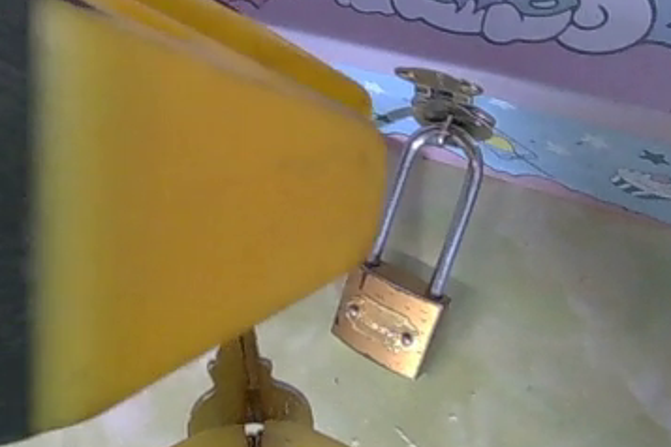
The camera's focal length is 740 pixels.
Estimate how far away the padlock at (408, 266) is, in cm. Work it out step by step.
True span: about 7.1 cm
Opposite edges: (369, 357), (466, 133)
Span in pixels = sqrt((466 - 369)^2 + (357 - 133)^2) = 244 px
Depth = focal length * true span / span in pixels = 740 * 7.1 / 244 = 21.5 cm
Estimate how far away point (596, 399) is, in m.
0.198
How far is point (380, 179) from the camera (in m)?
0.076
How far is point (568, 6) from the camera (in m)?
0.165
